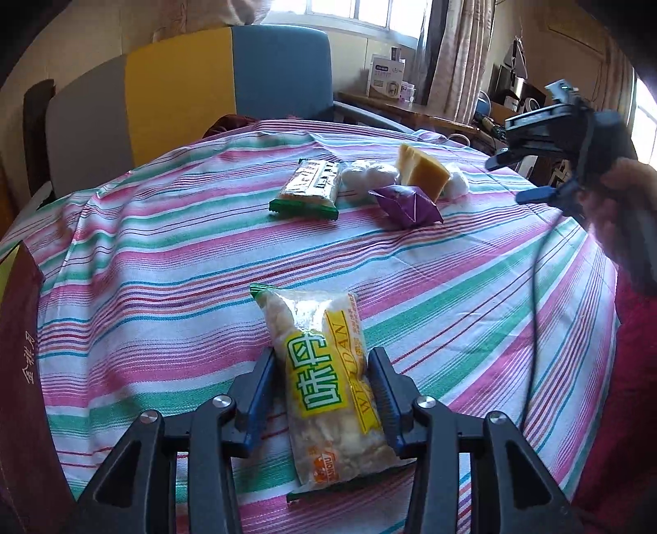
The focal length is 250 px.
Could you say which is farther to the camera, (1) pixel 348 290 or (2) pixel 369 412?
(1) pixel 348 290

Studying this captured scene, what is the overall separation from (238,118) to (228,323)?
57.9cm

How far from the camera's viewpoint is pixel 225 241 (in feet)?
0.604

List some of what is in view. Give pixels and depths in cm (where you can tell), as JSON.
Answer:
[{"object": "purple packet", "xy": [406, 205], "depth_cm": 20.0}, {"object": "yellow sponge", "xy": [421, 173], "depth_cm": 23.0}, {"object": "green-edged biscuit packet", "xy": [307, 189], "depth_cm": 21.5}, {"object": "yellow label", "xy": [325, 382], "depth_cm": 9.0}, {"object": "striped tablecloth", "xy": [163, 267], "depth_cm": 15.7}, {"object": "black cable", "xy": [534, 307]}]

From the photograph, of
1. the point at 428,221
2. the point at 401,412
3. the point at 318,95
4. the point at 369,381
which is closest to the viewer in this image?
the point at 401,412

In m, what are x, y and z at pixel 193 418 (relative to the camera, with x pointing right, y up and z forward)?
(-0.041, -0.041, 0.064)

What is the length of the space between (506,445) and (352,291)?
0.126 meters

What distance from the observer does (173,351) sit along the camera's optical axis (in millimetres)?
115

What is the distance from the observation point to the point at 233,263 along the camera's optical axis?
16.9 cm

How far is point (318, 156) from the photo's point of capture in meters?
0.316

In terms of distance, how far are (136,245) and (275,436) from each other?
0.583 ft

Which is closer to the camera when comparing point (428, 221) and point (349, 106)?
point (428, 221)

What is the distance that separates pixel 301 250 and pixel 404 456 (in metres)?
0.151

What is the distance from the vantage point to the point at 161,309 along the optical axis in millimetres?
131

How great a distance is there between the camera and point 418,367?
0.127 meters

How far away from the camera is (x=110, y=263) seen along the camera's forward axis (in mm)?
148

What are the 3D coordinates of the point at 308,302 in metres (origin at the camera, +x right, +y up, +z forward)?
(-0.007, -0.007, 0.115)

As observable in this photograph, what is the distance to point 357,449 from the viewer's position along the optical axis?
0.255ft
